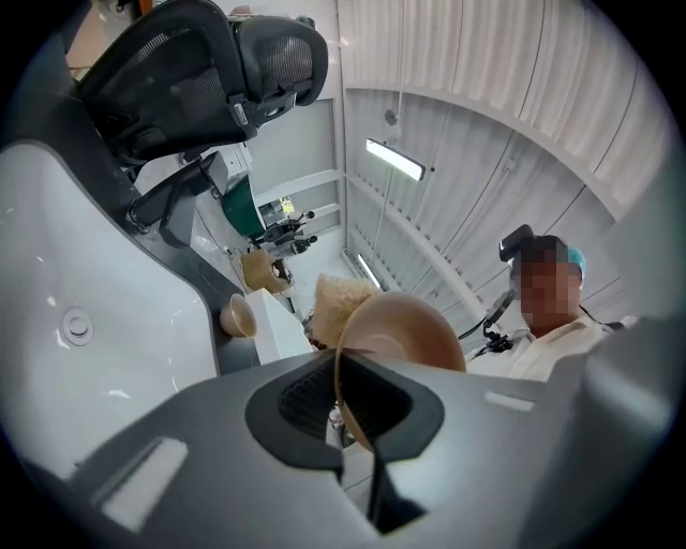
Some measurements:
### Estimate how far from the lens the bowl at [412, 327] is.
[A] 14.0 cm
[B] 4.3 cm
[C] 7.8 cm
[A]

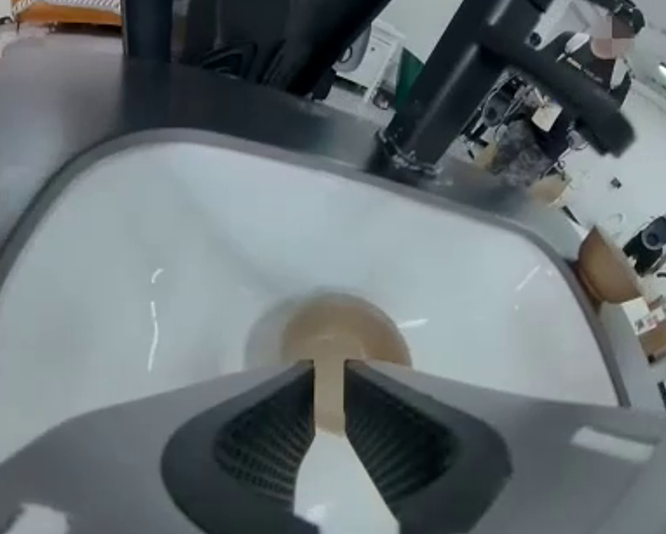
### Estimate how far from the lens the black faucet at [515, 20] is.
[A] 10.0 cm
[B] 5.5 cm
[A]

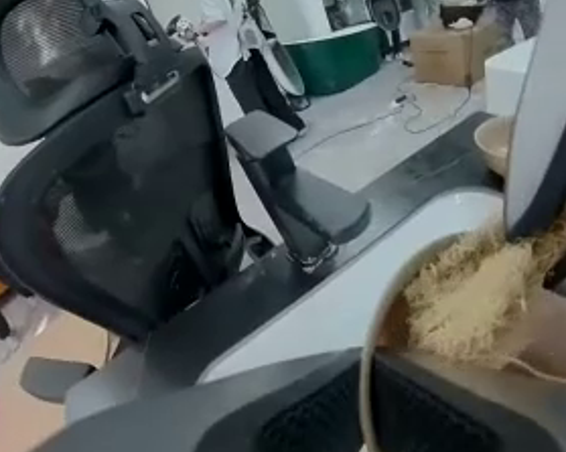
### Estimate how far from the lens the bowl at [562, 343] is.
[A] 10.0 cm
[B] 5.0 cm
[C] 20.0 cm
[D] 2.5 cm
[A]

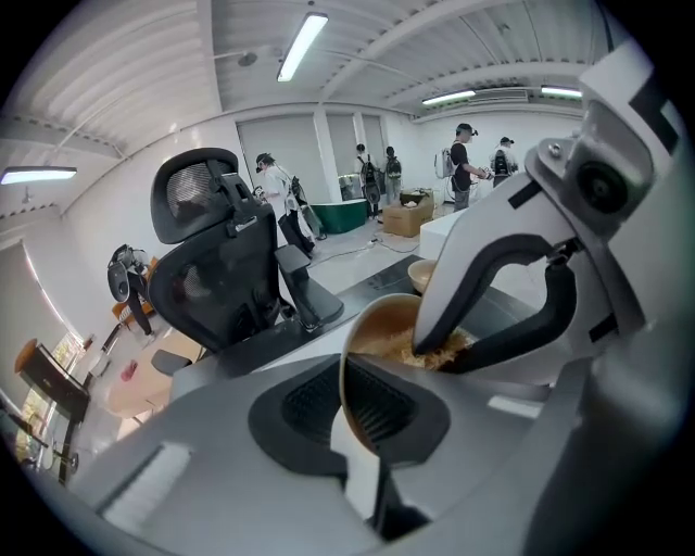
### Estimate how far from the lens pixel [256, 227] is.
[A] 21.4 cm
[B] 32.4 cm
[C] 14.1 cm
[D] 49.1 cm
[D]

